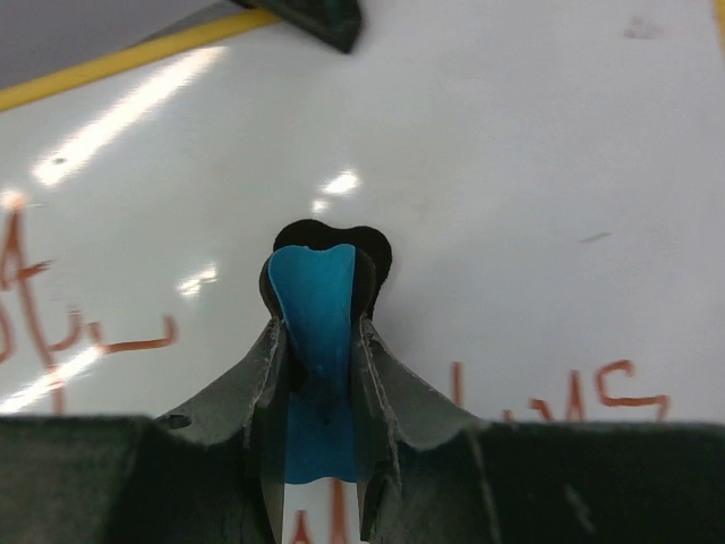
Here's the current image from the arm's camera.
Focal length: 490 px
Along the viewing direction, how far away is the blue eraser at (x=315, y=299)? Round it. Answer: 13 cm
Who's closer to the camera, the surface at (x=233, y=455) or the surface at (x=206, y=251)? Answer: the surface at (x=233, y=455)
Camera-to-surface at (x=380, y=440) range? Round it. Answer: 8 cm
